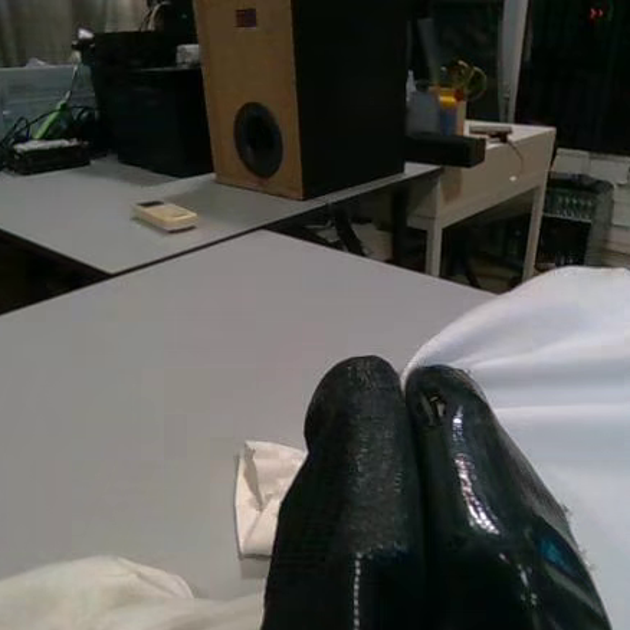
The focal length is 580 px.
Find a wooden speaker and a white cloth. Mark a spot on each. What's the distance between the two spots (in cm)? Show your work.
Wooden speaker: at (305, 75), depth ≈ 83.2 cm
White cloth: at (269, 466), depth ≈ 35.0 cm
Gap in the image plane ≈ 46.8 cm
Depth gap = 83.2 − 35.0 = 48.2 cm
Total distance = √(gap in the image plane² + depth gap²) = √(46.8² + 48.2²) = 67.2 cm
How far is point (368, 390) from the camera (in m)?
0.081
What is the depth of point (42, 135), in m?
1.146
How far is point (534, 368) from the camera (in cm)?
11.6
